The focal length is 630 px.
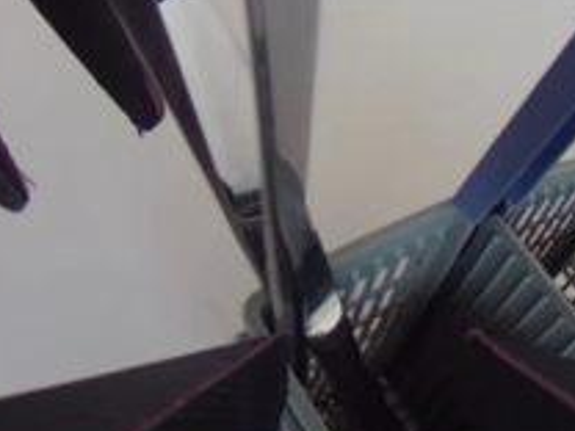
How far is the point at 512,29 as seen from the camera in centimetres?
44.8

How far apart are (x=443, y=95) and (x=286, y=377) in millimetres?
290

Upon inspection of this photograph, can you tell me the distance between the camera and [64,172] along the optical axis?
11.69 inches

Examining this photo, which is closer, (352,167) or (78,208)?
(78,208)

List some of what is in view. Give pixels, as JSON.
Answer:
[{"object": "knife", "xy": [275, 26]}]

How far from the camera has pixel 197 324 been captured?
26.1cm

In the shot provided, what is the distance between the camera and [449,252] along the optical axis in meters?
0.168

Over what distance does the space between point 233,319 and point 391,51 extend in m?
0.224

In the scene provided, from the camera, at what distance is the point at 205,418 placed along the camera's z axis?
0.297 ft

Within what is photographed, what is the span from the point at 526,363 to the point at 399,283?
70 mm

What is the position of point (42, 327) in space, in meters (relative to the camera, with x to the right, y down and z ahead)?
(-0.103, 0.047, 0.247)

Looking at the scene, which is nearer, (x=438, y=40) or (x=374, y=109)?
(x=374, y=109)

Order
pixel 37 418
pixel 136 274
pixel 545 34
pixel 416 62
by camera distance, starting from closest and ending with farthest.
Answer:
pixel 37 418 < pixel 136 274 < pixel 416 62 < pixel 545 34

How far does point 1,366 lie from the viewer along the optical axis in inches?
9.17

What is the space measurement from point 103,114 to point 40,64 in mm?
59

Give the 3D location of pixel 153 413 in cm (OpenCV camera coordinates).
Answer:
(-1.8, 2.5, 7.7)

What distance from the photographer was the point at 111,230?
0.925 ft

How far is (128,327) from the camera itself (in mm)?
254
